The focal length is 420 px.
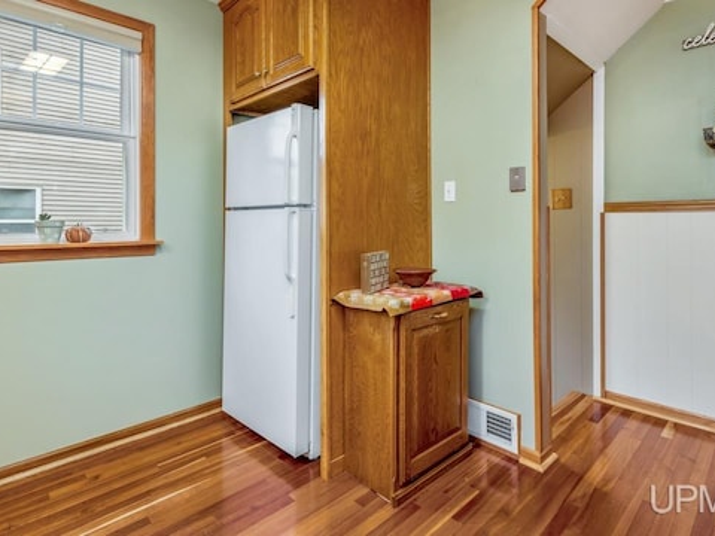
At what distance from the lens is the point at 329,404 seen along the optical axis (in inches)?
77.1

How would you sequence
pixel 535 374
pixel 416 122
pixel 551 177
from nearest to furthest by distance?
1. pixel 535 374
2. pixel 416 122
3. pixel 551 177

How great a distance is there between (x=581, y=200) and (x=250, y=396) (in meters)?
2.45

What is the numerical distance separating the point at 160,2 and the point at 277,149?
1.21 m

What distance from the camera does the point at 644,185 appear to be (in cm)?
256

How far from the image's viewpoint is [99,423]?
2291mm

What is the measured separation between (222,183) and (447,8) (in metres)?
1.68

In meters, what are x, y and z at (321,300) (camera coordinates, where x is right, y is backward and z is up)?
(-0.17, -2.02, -0.15)

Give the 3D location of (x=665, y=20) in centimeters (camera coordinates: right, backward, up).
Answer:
(190, -246, 153)

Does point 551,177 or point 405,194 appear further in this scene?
point 551,177

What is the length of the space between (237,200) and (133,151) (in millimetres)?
640

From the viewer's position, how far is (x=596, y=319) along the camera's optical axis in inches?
108

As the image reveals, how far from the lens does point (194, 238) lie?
8.56 ft

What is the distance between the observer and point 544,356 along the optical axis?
78.5 inches

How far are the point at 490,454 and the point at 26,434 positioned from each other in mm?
2279

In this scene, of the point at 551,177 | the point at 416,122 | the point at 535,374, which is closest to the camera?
the point at 535,374

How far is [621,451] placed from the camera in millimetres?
2079

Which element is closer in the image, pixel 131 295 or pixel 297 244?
pixel 297 244

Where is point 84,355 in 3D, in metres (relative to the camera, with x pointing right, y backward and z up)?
(-1.41, -2.24, -0.45)

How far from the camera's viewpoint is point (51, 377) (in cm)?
216

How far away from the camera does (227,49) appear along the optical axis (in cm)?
263

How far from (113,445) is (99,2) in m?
2.32

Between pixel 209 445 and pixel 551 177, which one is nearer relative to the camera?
pixel 209 445
